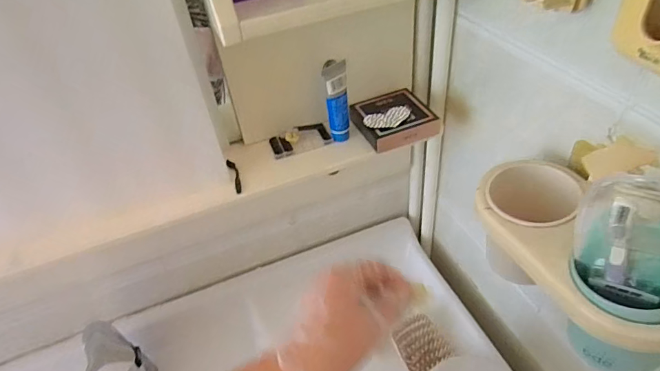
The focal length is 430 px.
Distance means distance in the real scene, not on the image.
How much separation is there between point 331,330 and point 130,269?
1.337 feet

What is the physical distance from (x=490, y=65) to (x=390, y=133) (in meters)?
0.134

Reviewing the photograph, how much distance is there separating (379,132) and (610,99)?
0.231m

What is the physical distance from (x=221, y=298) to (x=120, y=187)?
332mm

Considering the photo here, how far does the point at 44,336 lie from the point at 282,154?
467 mm

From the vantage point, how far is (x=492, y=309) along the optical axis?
65.4 cm

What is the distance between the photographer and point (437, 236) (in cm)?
75.4

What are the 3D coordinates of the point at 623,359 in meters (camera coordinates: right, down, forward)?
(0.228, 0.135, 0.333)

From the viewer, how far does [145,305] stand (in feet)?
2.232

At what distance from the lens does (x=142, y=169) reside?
0.461 m

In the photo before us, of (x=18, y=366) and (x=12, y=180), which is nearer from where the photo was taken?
(x=12, y=180)

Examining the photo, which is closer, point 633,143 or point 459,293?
point 633,143

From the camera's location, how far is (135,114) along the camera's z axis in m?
0.440

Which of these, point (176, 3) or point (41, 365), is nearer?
point (176, 3)

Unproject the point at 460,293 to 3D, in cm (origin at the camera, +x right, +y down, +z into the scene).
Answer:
(20.9, 17.3, 68.8)

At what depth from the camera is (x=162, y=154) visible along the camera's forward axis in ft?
1.515

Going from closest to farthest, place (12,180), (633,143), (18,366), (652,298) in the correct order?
(652,298), (633,143), (12,180), (18,366)

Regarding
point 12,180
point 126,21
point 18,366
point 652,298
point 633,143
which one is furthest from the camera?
point 18,366

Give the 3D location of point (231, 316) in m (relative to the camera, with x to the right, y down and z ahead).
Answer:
(-0.167, 0.224, 0.732)

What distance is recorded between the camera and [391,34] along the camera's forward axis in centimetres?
54.1

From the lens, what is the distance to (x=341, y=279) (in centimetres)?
35.1

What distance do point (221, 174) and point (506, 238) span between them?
302 millimetres

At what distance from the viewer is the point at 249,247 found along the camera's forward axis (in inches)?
27.48
